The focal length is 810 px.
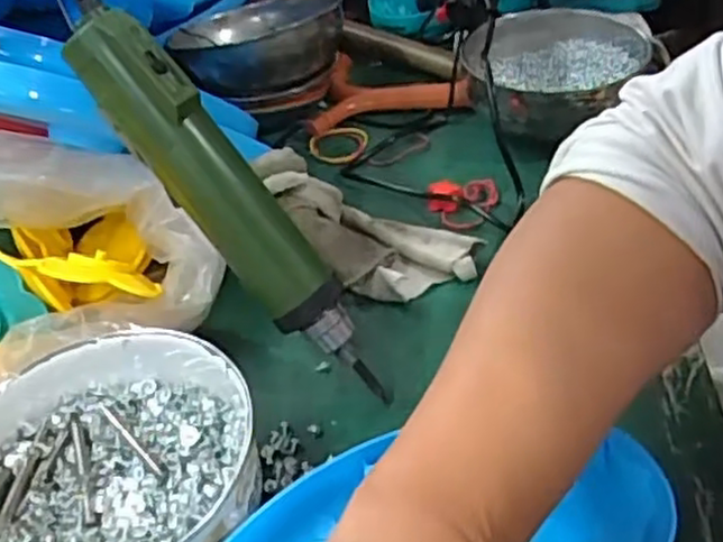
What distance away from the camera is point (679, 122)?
316mm

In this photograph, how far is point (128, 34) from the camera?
0.388m

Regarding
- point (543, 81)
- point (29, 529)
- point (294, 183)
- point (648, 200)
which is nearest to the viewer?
point (648, 200)

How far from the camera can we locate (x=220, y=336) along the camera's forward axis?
1.627 feet

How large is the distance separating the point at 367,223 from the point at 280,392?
5.77 inches

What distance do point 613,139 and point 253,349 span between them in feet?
0.840

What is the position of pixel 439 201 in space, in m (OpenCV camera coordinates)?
(0.055, -0.049, 0.566)

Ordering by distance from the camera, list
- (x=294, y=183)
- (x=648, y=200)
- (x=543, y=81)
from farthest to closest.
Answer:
1. (x=543, y=81)
2. (x=294, y=183)
3. (x=648, y=200)

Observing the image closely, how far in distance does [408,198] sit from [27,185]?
0.830 feet

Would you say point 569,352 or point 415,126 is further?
point 415,126

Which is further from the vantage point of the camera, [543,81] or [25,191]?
[543,81]

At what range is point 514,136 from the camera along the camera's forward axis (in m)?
0.594

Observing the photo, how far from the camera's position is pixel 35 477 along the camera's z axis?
406 millimetres

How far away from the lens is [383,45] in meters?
0.715

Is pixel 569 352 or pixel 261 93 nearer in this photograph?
pixel 569 352

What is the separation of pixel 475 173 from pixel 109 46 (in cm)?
30.6

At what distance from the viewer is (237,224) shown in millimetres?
414

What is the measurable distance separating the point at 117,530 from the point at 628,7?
57.6cm

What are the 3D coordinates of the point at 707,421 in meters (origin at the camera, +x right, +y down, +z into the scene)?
(0.176, 0.076, 0.414)

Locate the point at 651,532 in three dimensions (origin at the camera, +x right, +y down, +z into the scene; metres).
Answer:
(0.118, 0.106, 0.335)

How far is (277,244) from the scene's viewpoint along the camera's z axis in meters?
0.422

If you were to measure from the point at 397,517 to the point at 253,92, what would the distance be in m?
0.449

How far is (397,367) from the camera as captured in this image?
1.533ft
